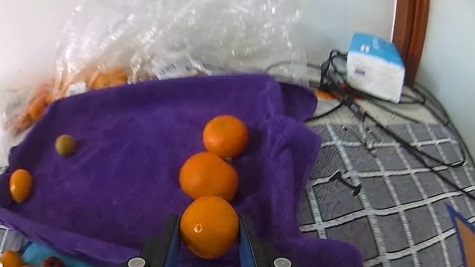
Q: The plain purple terry towel seen at (95, 204) stays put; if you carried the orange seen at (209, 222) there, would you move it right or left across the image?
A: Left.
Q: Is the orange seen at (209, 222) too wide for fingers limited to a 10 mm opening?
A: Yes.
Q: If someone dragged the orange seen at (209, 222) to the plain purple terry towel seen at (95, 204), would that drag bring the object closer to the camera or farther from it?
A: Farther.
